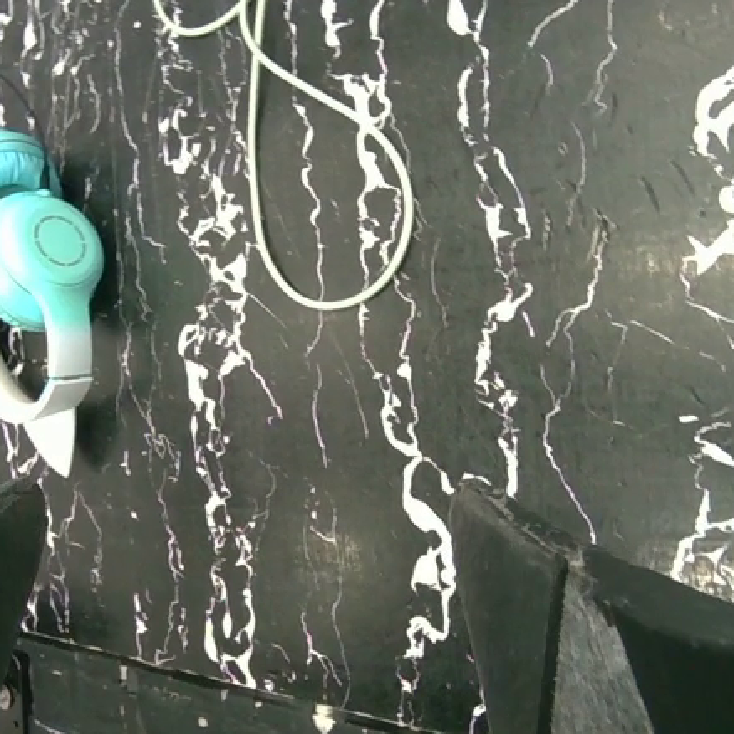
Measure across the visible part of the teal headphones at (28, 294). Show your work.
Real size ≈ 22.3 cm
Endpoints: (3, 130), (55, 468)
Apparent size = √((55 − 3)² + (468 − 130)²) = 342 px
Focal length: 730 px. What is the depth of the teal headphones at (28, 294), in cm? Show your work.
Depth = focal length × real size / apparent size = 730 × 22.3 / 342 = 47.6 cm
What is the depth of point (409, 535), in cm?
35.6
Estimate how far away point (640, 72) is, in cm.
28.5
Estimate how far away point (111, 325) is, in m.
0.490
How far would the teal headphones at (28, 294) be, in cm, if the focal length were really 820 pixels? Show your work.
Depth = focal length × real size / apparent size = 820 × 22.3 / 342 = 53.5 cm
